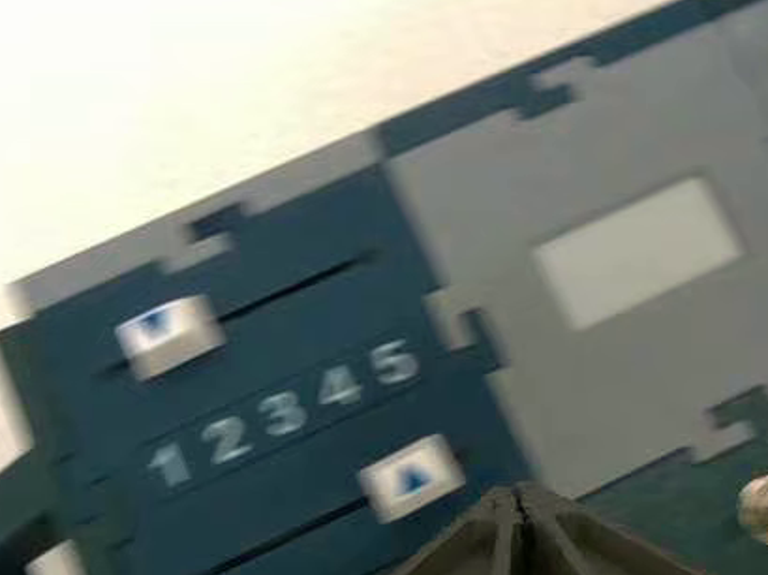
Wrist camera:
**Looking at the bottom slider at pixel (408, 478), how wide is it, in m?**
about 0.014 m

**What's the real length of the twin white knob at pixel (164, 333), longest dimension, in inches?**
about 0.9 in

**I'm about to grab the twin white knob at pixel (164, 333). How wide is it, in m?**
about 0.014 m

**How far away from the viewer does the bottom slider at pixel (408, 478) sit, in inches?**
about 7.7 in

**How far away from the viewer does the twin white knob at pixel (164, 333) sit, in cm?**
about 18.7 cm

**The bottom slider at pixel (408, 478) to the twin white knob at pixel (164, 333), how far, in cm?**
about 6.6 cm

